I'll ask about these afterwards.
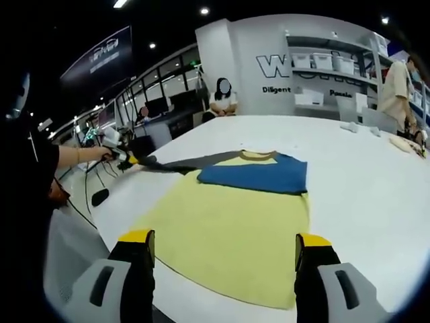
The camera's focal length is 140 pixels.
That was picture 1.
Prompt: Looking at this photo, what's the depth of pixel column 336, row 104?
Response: Approx. 1.73 m.

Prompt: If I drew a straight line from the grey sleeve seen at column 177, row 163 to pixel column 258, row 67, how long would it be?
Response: Approx. 2.53 m.

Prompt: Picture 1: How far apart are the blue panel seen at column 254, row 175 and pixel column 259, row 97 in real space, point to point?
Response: Approx. 2.50 m.

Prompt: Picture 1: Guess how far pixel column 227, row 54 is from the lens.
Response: Approx. 1.91 m.

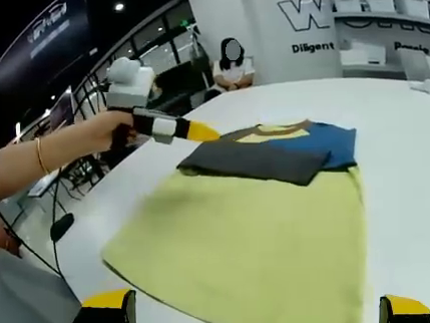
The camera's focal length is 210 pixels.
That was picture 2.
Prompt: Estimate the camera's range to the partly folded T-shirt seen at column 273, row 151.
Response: Approx. 0.37 m.

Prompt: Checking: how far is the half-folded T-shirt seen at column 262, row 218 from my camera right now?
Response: Approx. 0.24 m.

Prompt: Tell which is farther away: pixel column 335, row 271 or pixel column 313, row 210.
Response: Pixel column 313, row 210.

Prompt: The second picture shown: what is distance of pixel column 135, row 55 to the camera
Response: Approx. 3.93 m.

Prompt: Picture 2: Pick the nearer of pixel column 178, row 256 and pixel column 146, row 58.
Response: Pixel column 178, row 256.

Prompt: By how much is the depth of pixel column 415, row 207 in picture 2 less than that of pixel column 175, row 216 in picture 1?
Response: 0.14 m.

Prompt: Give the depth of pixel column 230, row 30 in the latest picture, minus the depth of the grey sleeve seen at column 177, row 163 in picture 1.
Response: 1.69 m.

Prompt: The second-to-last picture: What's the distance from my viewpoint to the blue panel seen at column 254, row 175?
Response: Approx. 0.37 m.

